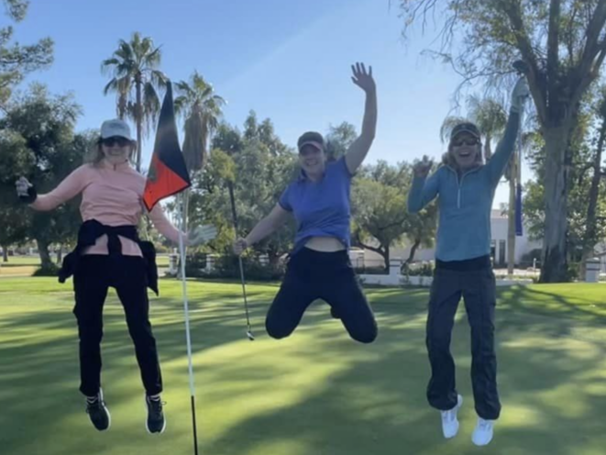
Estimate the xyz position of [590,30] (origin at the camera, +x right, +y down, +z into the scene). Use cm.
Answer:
(896, -611, 2270)

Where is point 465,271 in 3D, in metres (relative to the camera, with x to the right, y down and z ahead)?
(1.13, 0.31, 4.91)

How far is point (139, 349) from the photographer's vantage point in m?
4.78

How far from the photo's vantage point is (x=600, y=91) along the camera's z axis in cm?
3614

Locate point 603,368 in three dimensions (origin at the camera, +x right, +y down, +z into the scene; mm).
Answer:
(3301, 1555, 7772)

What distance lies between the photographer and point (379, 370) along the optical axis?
7527 millimetres

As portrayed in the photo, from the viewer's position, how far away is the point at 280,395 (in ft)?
20.7

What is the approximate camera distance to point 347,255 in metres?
5.19

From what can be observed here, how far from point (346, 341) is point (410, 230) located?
40293 millimetres

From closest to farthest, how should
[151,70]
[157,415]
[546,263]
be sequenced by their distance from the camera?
[157,415], [546,263], [151,70]

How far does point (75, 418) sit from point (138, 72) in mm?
38590

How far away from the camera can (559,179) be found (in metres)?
23.2

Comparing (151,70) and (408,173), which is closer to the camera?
(151,70)

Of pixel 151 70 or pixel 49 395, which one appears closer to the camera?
pixel 49 395

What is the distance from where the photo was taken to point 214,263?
4546 cm

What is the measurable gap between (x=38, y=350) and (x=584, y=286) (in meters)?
14.7

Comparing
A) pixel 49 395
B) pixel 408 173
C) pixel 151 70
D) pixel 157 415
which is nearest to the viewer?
pixel 157 415

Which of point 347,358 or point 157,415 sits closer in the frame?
point 157,415

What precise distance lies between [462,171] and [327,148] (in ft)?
3.41

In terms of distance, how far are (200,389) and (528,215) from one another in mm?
39466

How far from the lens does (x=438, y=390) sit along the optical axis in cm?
500

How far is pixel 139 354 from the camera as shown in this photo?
4.76 metres

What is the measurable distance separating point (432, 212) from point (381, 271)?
5.78 metres
